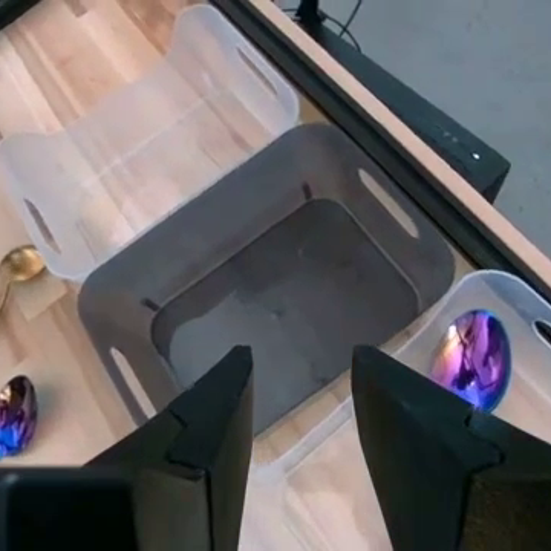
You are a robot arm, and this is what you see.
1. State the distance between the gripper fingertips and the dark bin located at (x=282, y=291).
25.5 cm.
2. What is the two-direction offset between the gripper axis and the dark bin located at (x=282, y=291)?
0.3 cm to the right / 8.2 cm down.
